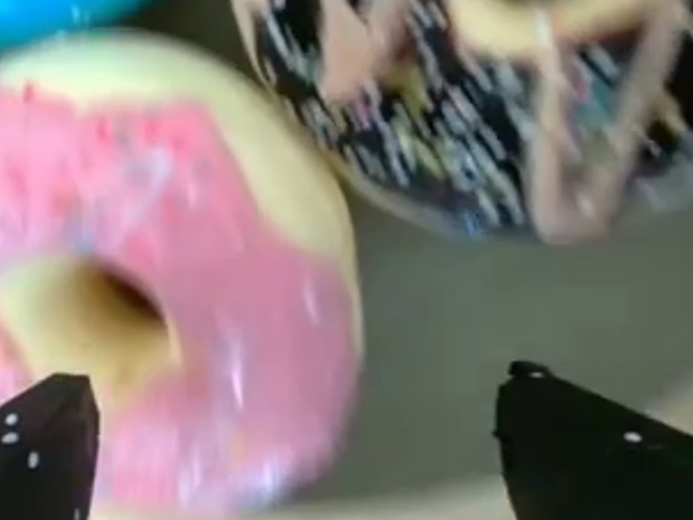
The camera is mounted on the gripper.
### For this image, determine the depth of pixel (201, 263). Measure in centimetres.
11.2

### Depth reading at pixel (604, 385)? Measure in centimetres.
15.2

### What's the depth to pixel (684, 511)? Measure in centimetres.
7.4

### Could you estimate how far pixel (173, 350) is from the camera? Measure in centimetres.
12.2

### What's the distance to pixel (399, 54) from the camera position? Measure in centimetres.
10.4

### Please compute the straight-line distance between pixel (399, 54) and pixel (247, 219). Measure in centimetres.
3.2

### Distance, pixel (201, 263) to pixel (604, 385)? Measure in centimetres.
8.5

